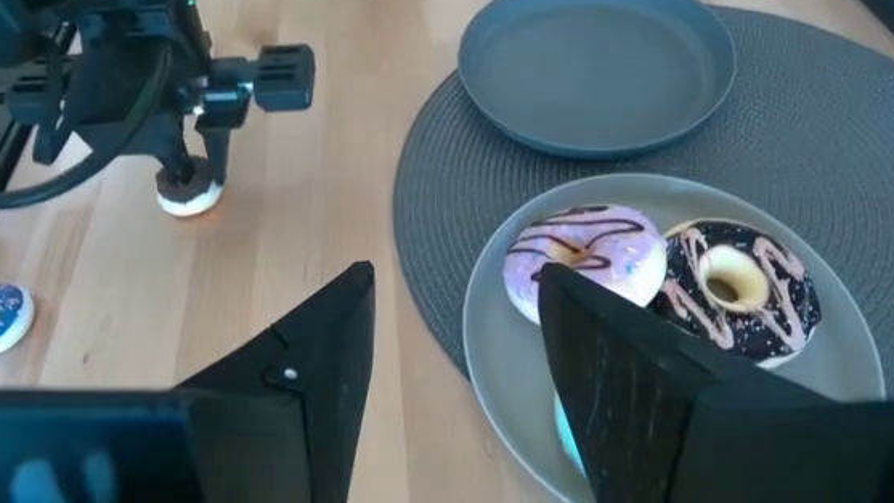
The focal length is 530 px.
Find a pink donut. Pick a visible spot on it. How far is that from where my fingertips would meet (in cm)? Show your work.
Where the fingertips would meet: pixel (454, 304), depth ~ 10.9 cm
Pink donut: pixel (599, 238), depth ~ 27.5 cm
Forward = object depth - fingertip depth = 27.5 - 10.9 = 16.6 cm
Right of the fingertips ~ 9.2 cm
Down from the fingertips ~ -0.6 cm
Distance = sqrt(forward**2 + right**2 + down**2) = sqrt(16.6**2 + 9.2**2 + (-0.6)**2) = 19.0 cm
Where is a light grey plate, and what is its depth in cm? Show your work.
Location: (599, 53)
Edge pixels: (459, 65), (734, 65)
Apparent size = 734 - 459 = 275 px
Actual size ~ 19.5 cm
Depth = focal length * actual size / apparent size = 530 * 19.5 / 275 = 37.6 cm
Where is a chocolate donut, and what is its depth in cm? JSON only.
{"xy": [737, 296], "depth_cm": 27.0}
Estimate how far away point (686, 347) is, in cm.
7.2
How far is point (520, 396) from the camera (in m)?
0.27
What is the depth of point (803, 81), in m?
0.37
